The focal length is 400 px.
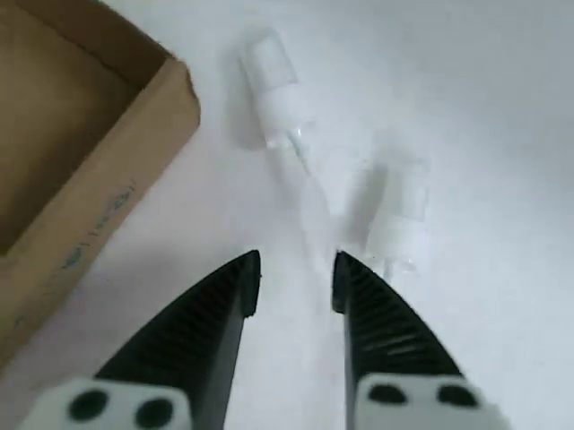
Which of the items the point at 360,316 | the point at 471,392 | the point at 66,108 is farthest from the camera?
the point at 66,108

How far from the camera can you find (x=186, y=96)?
144 millimetres

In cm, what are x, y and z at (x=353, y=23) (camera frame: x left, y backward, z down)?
(-2.8, -19.3, -9.1)

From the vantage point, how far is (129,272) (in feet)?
0.554

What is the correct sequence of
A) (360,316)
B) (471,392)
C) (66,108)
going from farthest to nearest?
(66,108), (360,316), (471,392)

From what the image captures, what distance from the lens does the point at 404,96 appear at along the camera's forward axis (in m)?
0.191

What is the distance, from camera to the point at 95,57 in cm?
18.3

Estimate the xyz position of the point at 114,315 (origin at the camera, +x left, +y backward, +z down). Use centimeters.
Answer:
(7.5, -16.7, 4.1)

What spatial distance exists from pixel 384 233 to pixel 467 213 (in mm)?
40

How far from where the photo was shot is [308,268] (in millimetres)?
180

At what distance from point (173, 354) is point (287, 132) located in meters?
0.115

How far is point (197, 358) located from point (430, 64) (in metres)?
0.173

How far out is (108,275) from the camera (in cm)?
16.8

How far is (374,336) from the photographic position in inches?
3.81

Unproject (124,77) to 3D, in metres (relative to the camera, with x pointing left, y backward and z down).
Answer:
(0.077, -0.181, -0.062)

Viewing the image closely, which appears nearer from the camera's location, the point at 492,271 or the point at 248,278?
the point at 248,278

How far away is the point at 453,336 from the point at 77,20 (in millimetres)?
202

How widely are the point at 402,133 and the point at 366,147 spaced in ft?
0.061

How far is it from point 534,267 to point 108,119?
20.5 cm

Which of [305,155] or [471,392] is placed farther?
[305,155]

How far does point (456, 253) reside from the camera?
0.600ft

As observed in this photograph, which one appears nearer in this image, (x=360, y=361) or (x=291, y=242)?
(x=360, y=361)

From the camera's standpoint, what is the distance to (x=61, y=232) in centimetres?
12.4
